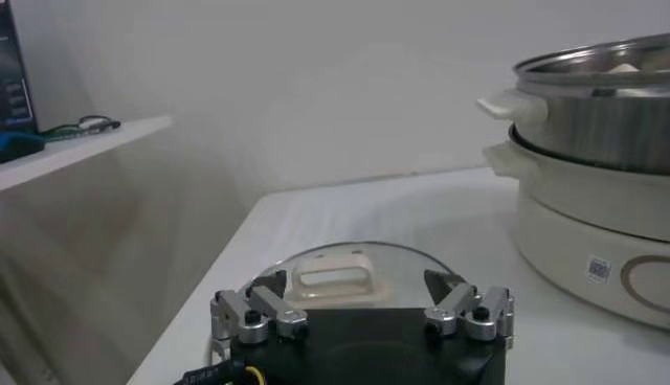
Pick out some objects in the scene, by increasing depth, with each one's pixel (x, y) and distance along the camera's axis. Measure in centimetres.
glass pot lid: [353, 274]; 35.0 cm
black cable: [107, 120]; 57.5 cm

